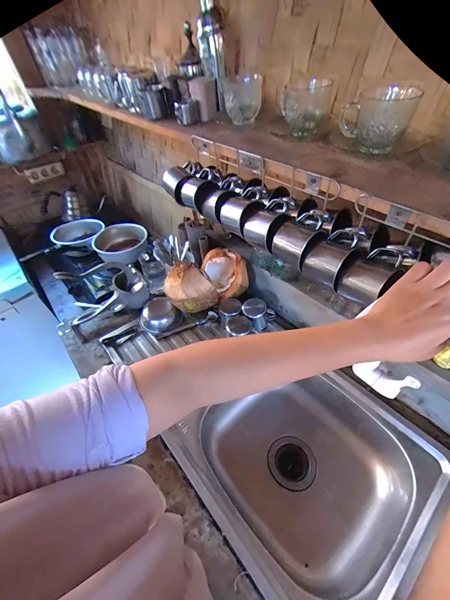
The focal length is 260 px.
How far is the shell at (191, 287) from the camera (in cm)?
70.7
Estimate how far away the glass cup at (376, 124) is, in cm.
39.6
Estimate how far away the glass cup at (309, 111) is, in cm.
47.8
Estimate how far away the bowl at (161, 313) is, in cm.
75.4
